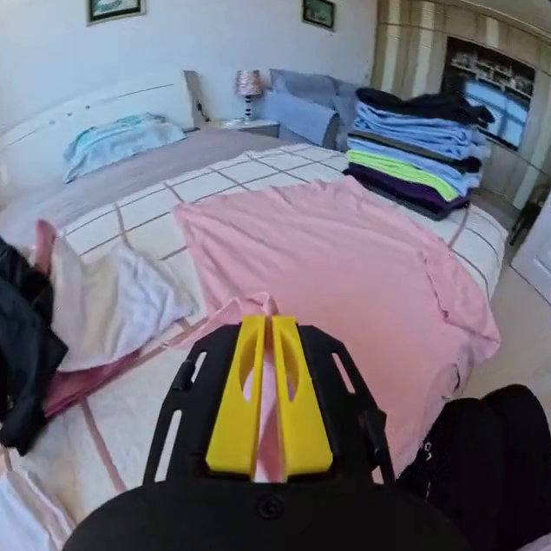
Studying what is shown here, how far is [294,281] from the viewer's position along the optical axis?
373mm

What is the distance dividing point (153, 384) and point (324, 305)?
0.813ft

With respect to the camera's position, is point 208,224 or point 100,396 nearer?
point 100,396

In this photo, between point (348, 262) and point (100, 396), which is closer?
point (100, 396)

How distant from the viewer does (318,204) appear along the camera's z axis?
1.907 feet

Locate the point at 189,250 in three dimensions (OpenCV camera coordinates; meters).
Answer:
(-0.158, -0.050, 0.438)

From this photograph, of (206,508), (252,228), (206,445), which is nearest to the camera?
(206,508)

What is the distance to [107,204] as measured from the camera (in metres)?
0.65

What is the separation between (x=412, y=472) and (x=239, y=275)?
0.42 metres

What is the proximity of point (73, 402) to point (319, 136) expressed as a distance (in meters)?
1.96

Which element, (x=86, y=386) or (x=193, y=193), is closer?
(x=86, y=386)

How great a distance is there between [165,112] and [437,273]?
1.88 meters

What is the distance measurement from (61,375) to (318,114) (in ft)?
6.42

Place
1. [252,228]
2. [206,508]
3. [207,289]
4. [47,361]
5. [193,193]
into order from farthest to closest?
1. [193,193]
2. [252,228]
3. [207,289]
4. [47,361]
5. [206,508]

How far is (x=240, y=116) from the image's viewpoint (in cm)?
187.2

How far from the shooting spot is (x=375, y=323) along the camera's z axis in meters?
0.31

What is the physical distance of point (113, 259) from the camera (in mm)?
372

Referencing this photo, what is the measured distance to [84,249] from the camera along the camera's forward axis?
46.2 centimetres

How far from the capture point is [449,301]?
35.1cm

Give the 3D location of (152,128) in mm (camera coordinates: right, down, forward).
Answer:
(-697, -900, 1210)

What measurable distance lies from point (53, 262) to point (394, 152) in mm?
771

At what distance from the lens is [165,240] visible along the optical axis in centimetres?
46.7

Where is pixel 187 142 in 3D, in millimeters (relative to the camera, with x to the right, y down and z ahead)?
(-456, -740, 1191)
